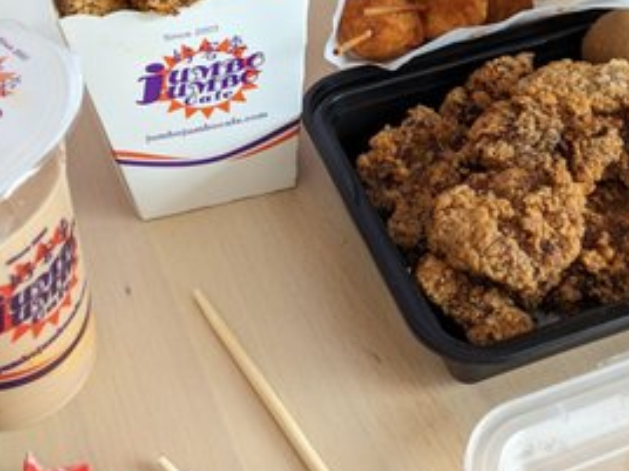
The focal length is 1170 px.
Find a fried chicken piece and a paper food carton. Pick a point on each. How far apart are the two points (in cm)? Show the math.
Fried chicken piece: at (623, 118), depth ≈ 38.5 cm
Paper food carton: at (200, 94), depth ≈ 37.5 cm
Offset in the image plane ≈ 13.9 cm
Depth offset = 38.5 − 37.5 = 1.0 cm
Total distance = √(offset in the image plane² + depth offset²) = √(13.9² + 1.0²) = 13.9 cm
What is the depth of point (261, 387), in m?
0.358
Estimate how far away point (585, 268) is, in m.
0.359
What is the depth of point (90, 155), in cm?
43.8
